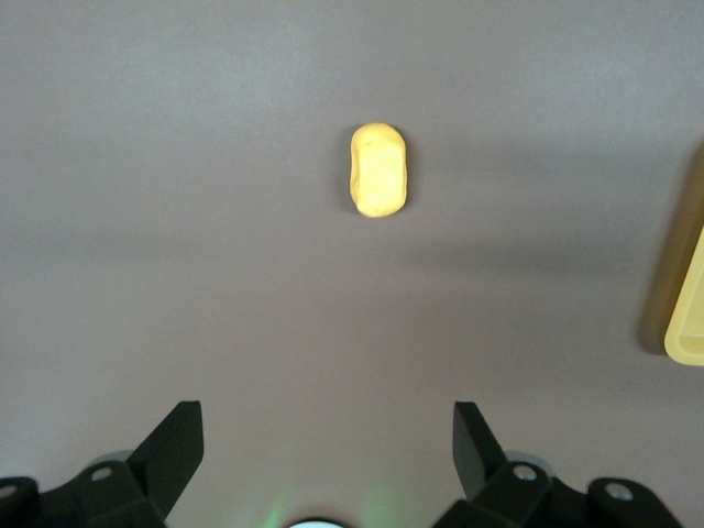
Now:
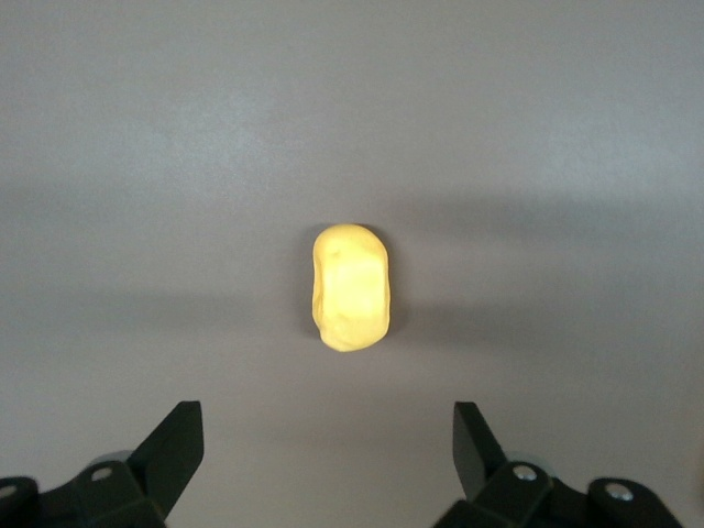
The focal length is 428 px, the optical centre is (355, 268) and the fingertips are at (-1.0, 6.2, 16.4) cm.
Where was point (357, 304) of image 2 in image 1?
[383, 181]
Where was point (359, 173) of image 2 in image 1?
[385, 84]
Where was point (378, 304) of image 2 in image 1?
[399, 181]
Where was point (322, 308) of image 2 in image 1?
[358, 184]
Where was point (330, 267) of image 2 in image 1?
[364, 154]
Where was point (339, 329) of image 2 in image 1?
[370, 199]
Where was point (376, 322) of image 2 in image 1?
[397, 195]
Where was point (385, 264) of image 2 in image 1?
[403, 152]
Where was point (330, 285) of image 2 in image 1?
[364, 167]
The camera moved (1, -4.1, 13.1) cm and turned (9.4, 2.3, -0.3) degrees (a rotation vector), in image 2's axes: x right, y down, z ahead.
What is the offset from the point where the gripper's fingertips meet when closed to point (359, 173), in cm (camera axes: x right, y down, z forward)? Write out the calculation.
In image 1: (385, 84)
Lens distortion: small, but the parallax is too slight for a reliable depth
Estimated depth ≈ 32.0 cm
Right of the camera = (x − centre x) × depth ÷ focal length = (359 − 355) × 32.0 ÷ 428 = 0.3 cm
Down from the camera = (y − centre y) × depth ÷ focal length = (173 − 268) × 32.0 ÷ 428 = -7.1 cm
Offset = (right, down, depth) − fingertips = (0.3, -7.1, 32.0) − (-1.0, 6.2, 16.4) = (1.3, -13.3, 15.6) cm
Would the fingertips close on that exact spot? no
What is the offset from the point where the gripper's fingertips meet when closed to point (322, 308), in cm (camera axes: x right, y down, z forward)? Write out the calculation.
In image 1: (358, 184)
Lens distortion: small
With the camera's turn undone = (358, 184) rotated by (-9.4, -2.3, 0.3) degrees = (341, 255)
Parallax in y = 255 − 308 = -53 px
Pixels from centre = 255 − 268 = -13 px
Depth = (focal length × move down − pixels from centre × move ahead) ÷ parallax = (428 × (-4.1) − (-13) × 13.1) ÷ (-53) = (-1754.8 − (-170.3)) ÷ (-53) = -1584.5 ÷ (-53) = 29.9 cm
Right of the camera = (x − centre x) × depth ÷ focal length = (322 − 355) × 29.9 ÷ 428 = -2.3 cm
Down from the camera = (y − centre y) × depth ÷ focal length = (308 − 268) × 29.9 ÷ 428 = 2.8 cm
Offset = (right, down, depth) − fingertips = (-2.3, 2.8, 29.9) − (-1.0, 6.2, 16.4) = (-1.3, -3.4, 13.5) cm
Would the fingertips close on that exact spot? no
